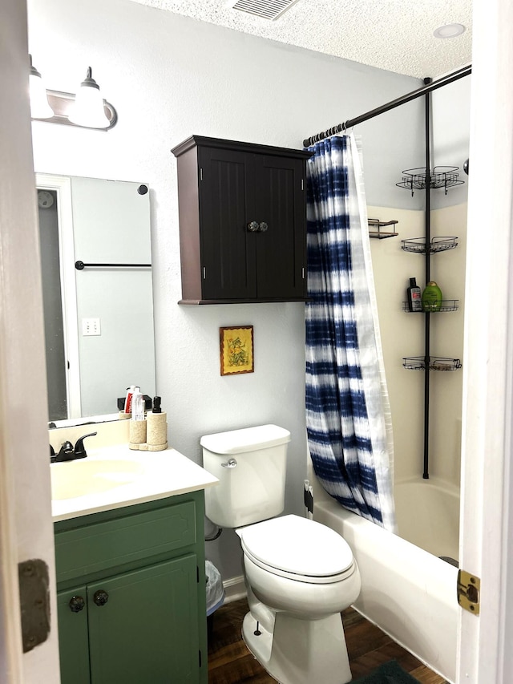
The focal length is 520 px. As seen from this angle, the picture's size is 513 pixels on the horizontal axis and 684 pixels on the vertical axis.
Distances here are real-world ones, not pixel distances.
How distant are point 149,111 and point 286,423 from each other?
1590mm

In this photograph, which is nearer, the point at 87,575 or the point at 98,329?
the point at 87,575

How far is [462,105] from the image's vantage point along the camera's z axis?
9.41 feet

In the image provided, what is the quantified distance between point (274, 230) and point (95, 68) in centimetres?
97

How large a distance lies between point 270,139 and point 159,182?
2.06ft

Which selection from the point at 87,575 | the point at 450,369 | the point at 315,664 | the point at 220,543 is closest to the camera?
the point at 87,575

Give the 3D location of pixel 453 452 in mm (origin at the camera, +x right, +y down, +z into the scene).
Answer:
(1139, 640, 3029)

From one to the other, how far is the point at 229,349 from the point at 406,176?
1.48 metres

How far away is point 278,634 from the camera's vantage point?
6.64 ft

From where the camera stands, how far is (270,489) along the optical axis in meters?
2.34

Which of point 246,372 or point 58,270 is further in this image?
point 246,372

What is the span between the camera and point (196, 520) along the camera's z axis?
1.78 metres

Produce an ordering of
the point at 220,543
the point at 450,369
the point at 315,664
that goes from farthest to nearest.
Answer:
the point at 450,369 > the point at 220,543 > the point at 315,664

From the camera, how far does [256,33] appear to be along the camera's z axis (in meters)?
2.41

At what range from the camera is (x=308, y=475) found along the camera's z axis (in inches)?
106

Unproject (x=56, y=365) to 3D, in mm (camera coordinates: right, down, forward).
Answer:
(-791, 92, 2070)

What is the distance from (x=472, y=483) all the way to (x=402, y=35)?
2368 millimetres

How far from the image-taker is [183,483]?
5.72ft

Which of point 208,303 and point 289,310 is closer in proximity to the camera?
point 208,303

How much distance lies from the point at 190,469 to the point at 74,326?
0.75 m

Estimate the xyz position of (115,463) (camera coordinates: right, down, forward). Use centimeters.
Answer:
(-54, 46, 199)

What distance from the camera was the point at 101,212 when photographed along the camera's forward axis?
213cm

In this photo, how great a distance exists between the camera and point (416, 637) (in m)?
2.12
